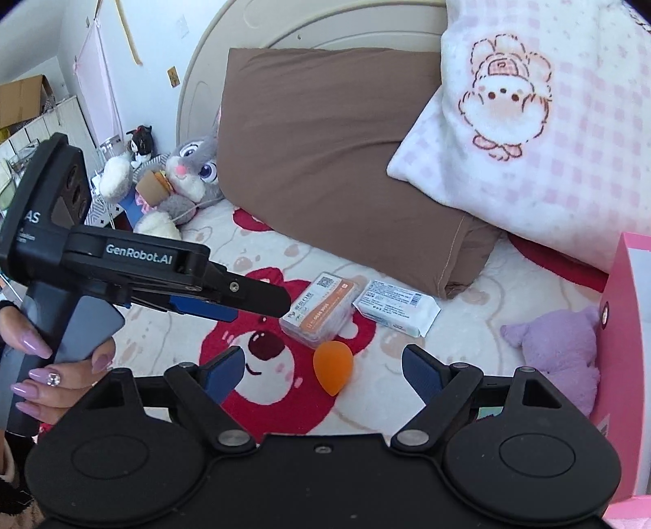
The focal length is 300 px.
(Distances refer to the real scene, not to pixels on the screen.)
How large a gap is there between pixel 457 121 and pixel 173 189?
66.2cm

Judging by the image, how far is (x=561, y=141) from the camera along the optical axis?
193mm

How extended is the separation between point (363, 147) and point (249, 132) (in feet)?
0.875

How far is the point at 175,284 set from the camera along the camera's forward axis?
11.5cm

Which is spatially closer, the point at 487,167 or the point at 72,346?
the point at 72,346

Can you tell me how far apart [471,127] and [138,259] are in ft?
0.967

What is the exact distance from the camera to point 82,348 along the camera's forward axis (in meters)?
0.135

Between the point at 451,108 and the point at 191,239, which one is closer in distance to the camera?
the point at 451,108

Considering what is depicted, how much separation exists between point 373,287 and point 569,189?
0.240 meters

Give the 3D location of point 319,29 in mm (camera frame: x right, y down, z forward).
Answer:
(-5, -489, 435)

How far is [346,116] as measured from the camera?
38.2cm

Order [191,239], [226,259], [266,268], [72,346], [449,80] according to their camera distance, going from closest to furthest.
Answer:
[72,346] → [449,80] → [266,268] → [226,259] → [191,239]

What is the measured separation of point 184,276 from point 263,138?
0.463m

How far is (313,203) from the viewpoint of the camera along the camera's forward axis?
0.429 meters

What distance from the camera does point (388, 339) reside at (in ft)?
1.012

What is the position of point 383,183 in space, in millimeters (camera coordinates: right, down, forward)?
(74, -119, 346)

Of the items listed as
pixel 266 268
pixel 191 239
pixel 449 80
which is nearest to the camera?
pixel 449 80

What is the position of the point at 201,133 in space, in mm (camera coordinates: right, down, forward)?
(-405, -501, 872)

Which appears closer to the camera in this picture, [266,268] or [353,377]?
[353,377]

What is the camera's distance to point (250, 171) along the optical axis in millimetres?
545

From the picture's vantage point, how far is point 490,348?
24.9 centimetres

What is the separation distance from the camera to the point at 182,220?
0.700 metres

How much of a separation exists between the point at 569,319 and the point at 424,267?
167 mm
